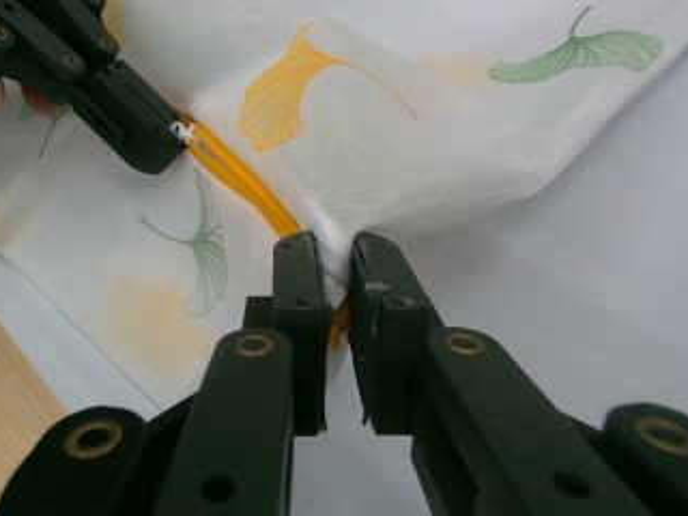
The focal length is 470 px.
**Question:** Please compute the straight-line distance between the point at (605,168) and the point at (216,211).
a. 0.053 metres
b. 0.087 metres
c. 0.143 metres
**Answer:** c.

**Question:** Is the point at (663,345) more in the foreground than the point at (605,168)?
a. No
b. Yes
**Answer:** b.

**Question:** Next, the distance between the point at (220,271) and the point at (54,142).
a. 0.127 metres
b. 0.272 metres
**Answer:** a.

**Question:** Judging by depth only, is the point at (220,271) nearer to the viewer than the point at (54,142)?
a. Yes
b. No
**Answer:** a.

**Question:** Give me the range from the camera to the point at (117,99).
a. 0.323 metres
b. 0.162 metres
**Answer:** b.

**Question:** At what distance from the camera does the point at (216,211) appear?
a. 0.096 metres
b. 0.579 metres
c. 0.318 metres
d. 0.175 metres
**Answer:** d.

